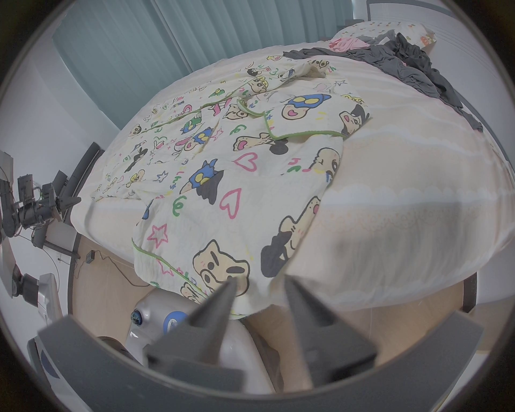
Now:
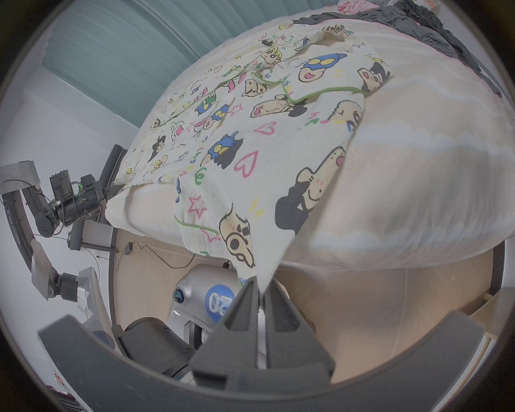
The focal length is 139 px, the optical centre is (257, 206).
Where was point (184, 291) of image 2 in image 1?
[143, 313]
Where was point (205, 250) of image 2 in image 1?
[156, 280]
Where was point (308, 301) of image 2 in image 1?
[272, 329]
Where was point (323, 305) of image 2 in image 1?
[287, 333]
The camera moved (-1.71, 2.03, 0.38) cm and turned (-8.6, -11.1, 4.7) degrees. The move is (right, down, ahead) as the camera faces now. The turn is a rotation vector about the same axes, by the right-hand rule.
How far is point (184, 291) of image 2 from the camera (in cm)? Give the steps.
Same point in image 1: (143, 313)
Lens distortion: too large to triangulate
Estimated depth ≈ 32.9 cm
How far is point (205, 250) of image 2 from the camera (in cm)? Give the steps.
Same point in image 1: (156, 280)
Lens distortion: too large to triangulate
Estimated depth ≈ 14.8 cm
